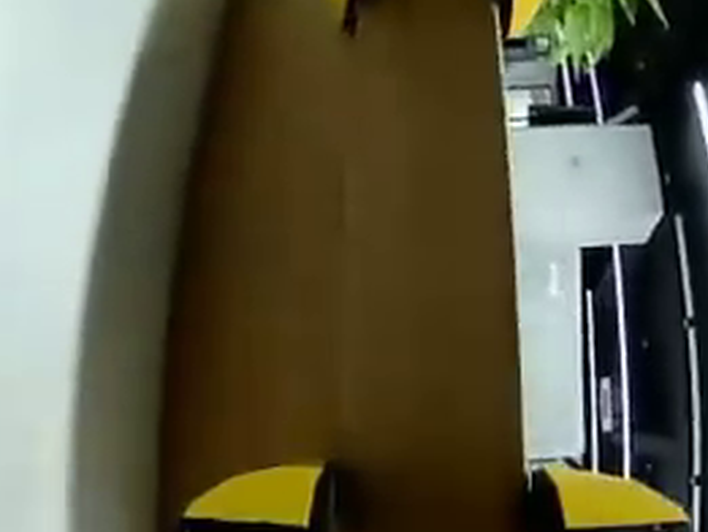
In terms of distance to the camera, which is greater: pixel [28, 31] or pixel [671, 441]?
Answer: pixel [671, 441]
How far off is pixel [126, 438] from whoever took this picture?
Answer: 13.6 cm
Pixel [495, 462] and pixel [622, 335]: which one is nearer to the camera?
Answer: pixel [495, 462]
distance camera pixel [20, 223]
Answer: 10.5 cm
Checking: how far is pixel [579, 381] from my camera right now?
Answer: 109.3 cm
